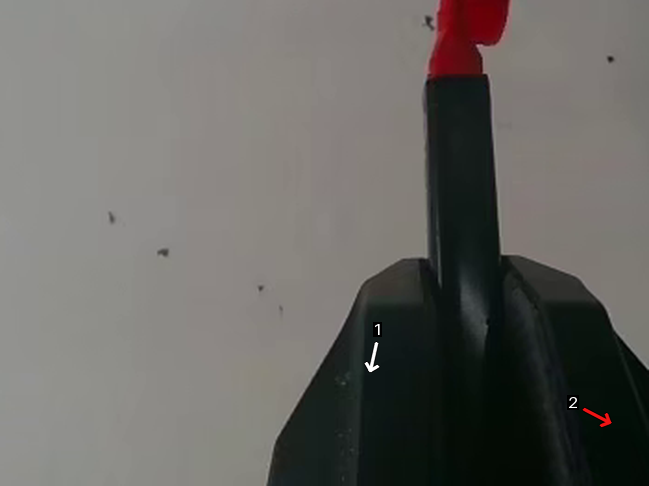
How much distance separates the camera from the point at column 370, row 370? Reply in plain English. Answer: Roughly 0.067 m.
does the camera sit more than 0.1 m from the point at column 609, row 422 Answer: no
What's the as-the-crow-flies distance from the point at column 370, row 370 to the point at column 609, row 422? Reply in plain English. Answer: Somewhere around 0.022 m.
